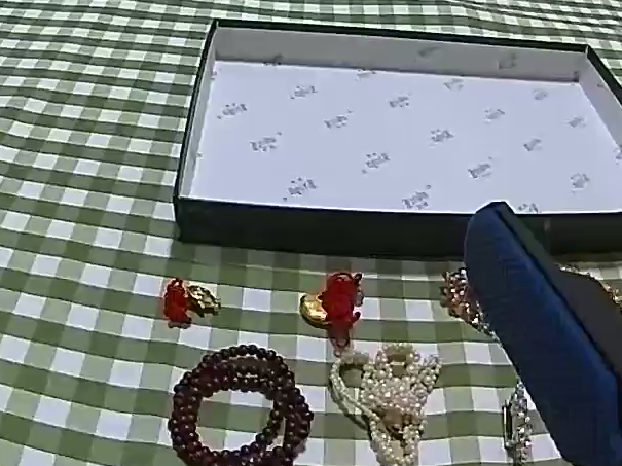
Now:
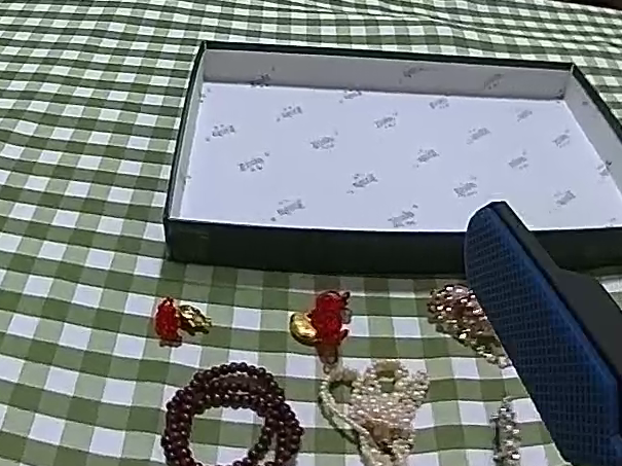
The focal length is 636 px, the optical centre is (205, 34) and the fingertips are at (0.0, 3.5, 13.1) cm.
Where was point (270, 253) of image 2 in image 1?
[282, 233]
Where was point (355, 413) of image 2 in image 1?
[365, 397]
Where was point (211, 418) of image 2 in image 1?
[219, 401]
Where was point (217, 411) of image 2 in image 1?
[226, 394]
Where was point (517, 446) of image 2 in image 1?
[529, 434]
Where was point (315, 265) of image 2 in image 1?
[326, 247]
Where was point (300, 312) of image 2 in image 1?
[311, 293]
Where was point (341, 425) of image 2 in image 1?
[351, 410]
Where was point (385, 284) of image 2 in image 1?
[397, 266]
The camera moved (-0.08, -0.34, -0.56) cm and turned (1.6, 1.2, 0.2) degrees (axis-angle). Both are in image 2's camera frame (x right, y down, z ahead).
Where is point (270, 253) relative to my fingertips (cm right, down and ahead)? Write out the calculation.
Match in image 1: (282, 233)
Lens distortion: small
With the camera's turn undone = (282, 233) rotated by (-1.6, -1.2, -0.2) degrees = (270, 252)
Disparity in y = 252 - 253 = -1 px, too small to triangulate
Depth by eye ≈ 33.3 cm
Right of the camera ≈ 3.6 cm
Down from the camera ≈ 12.0 cm
From the fingertips = (right, down, depth) - fingertips = (3.6, 12.0, 33.3) - (0.0, 3.5, 13.1) = (3.6, 8.5, 20.2) cm
Would closing now pinch that exact spot? no
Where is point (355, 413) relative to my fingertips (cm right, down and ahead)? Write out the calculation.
Match in image 1: (365, 397)
Lens distortion: too large to triangulate
Depth by eye ≈ 25.3 cm
Right of the camera ≈ 7.0 cm
Down from the camera ≈ 17.7 cm
From the fingertips = (right, down, depth) - fingertips = (7.0, 17.7, 25.3) - (0.0, 3.5, 13.1) = (7.0, 14.2, 12.2) cm
Would closing now pinch that exact spot? no
